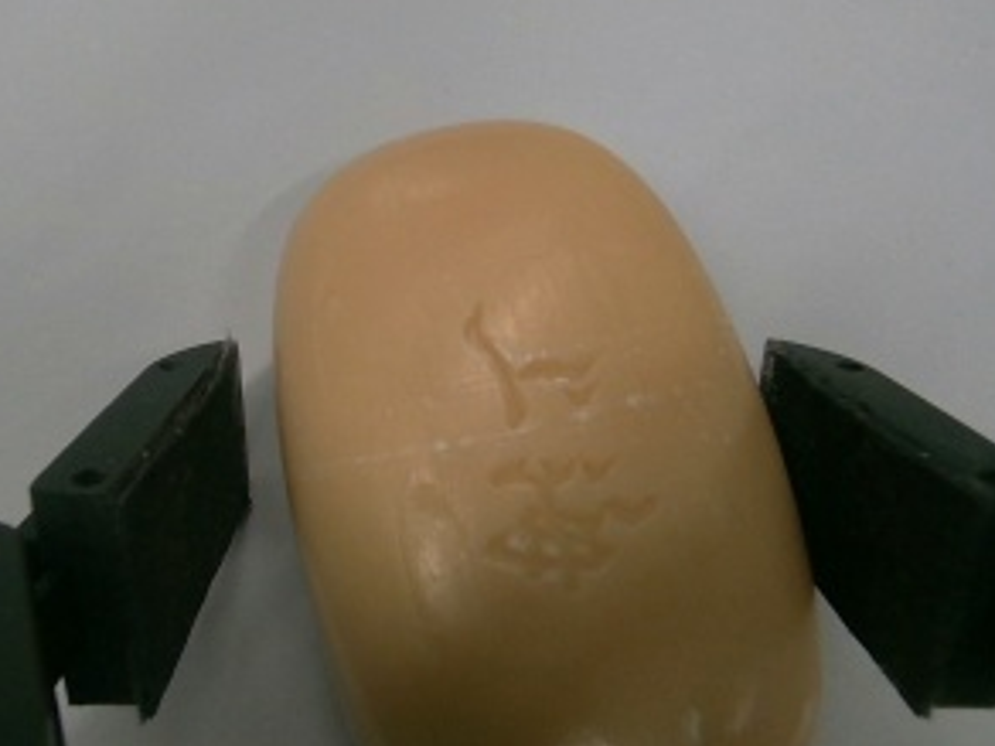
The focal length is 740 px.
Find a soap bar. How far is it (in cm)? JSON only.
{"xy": [546, 522], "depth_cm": 6.6}
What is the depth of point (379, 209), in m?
0.081
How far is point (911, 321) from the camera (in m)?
0.109
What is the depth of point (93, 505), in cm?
6.1
